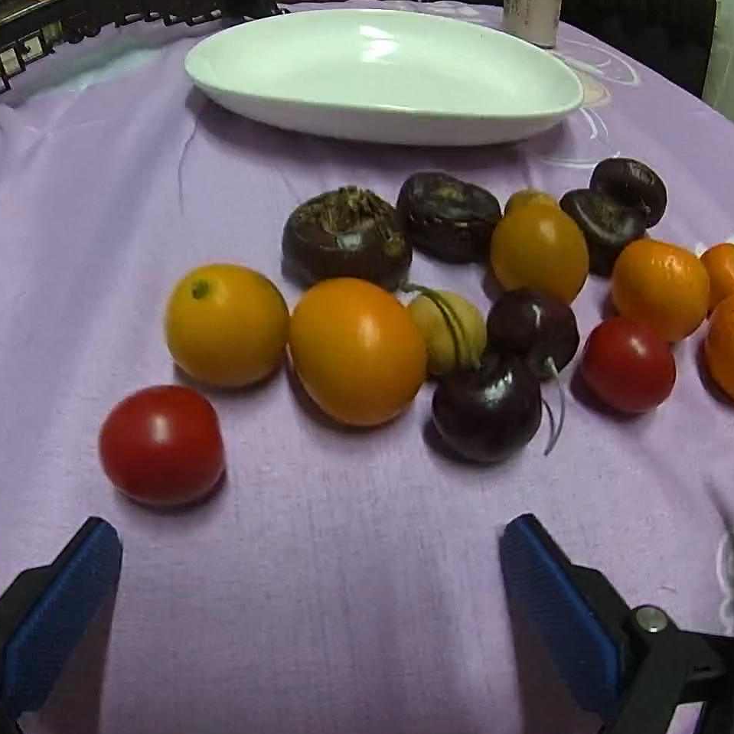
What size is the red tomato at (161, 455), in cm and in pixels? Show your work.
True span ≈ 2.9 cm
Opposite edges: (152, 386), (169, 506)
Span in the image = sqrt((169 - 152)^2 + (506 - 386)^2) = 121 px
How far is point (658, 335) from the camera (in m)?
0.12
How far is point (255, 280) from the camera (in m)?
0.12
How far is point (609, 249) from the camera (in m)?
0.15
